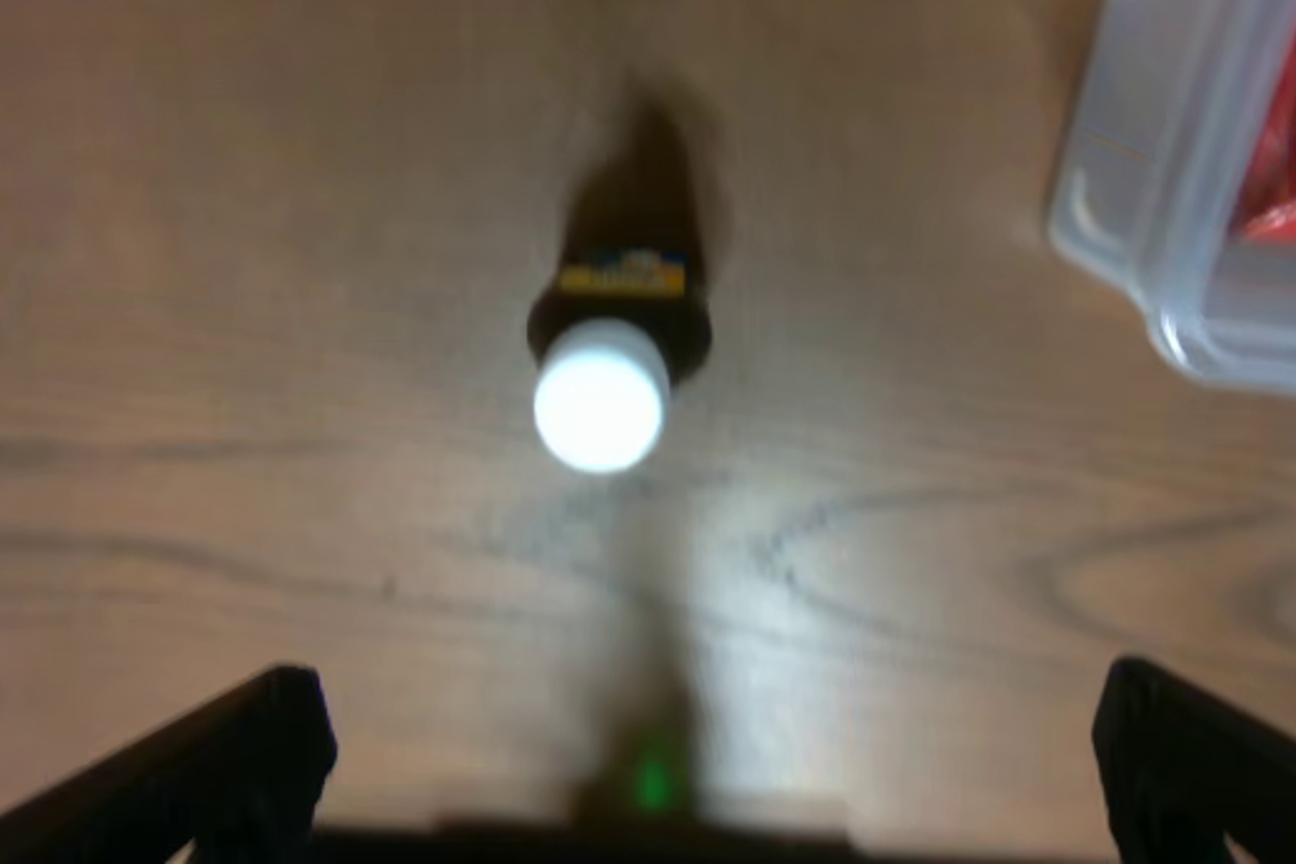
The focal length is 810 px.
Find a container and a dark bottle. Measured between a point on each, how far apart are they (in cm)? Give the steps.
Container: at (1239, 290), depth ~ 28.3 cm
Dark bottle: at (618, 328), depth ~ 18.5 cm
Offset in the image plane ~ 21.1 cm
Depth offset = 28.3 - 18.5 = 9.8 cm
Straight-line distance = sqrt(offset in the image plane**2 + depth offset**2) = sqrt(21.1**2 + 9.8**2) = 23.3 cm
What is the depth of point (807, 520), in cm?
32.0
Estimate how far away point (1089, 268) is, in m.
0.281
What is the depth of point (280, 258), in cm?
28.1
